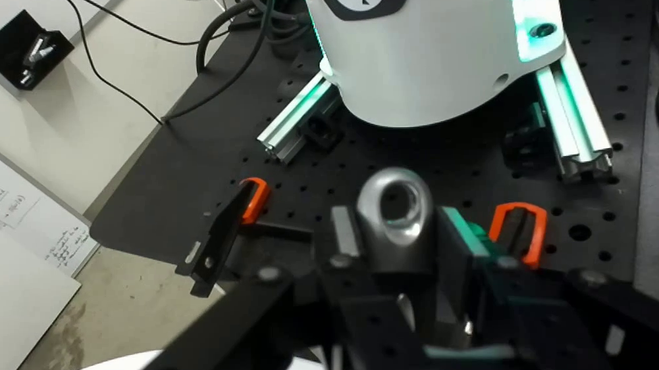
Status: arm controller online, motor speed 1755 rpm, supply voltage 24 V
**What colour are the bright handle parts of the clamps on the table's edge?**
Orange

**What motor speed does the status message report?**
The reported motor speed is 1755 rpm.

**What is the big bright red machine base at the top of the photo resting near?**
The big machine base at the top is white, not red.

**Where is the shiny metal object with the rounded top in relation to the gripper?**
Between the gripper's fingers

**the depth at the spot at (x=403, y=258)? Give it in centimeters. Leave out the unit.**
15.8

